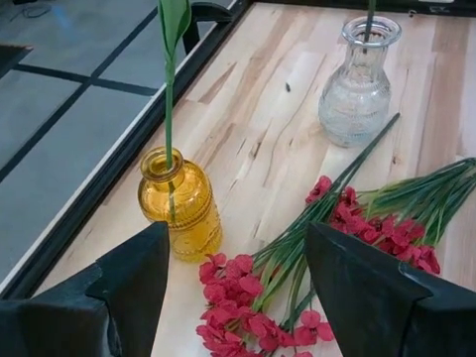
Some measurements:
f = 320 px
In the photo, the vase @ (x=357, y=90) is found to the right of the gripper.
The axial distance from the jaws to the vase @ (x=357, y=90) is 245 mm.
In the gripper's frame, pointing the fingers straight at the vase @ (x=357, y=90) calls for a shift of 143 mm to the right and 31 mm up.
